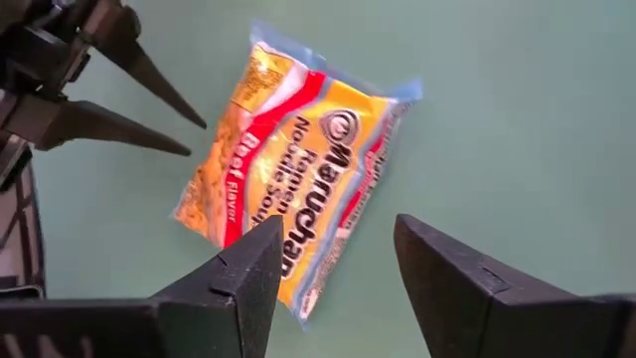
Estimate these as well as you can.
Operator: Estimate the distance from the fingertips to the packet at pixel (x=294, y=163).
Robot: 8.4 centimetres
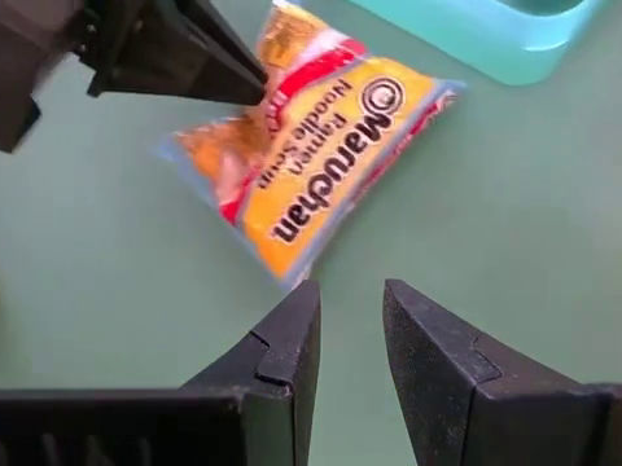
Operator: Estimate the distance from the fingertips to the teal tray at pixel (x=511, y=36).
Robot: 15.2 centimetres
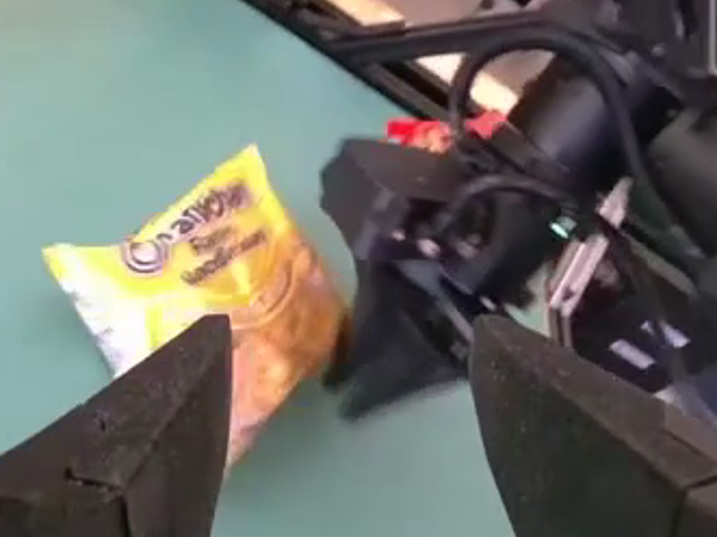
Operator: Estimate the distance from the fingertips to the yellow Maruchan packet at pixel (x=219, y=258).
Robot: 19.1 centimetres
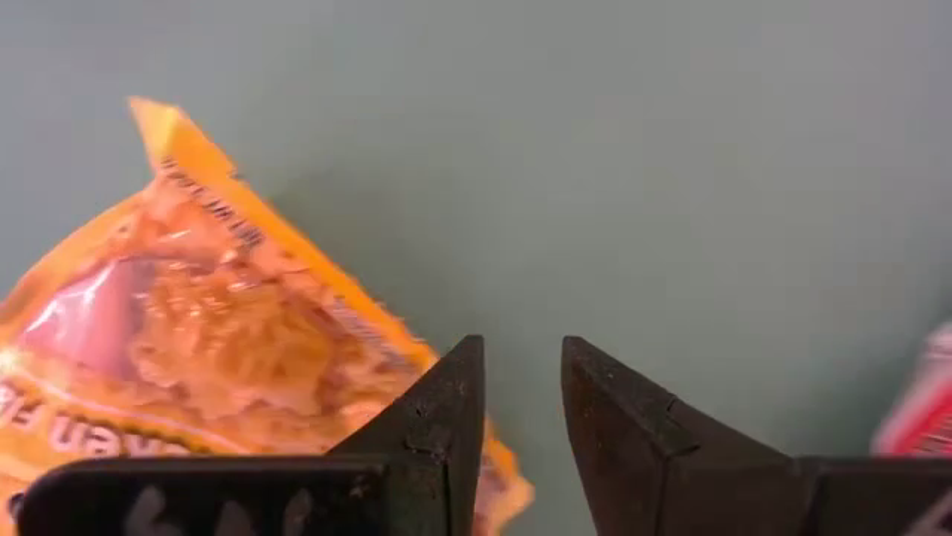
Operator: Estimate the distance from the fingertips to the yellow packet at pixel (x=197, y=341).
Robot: 6.8 centimetres
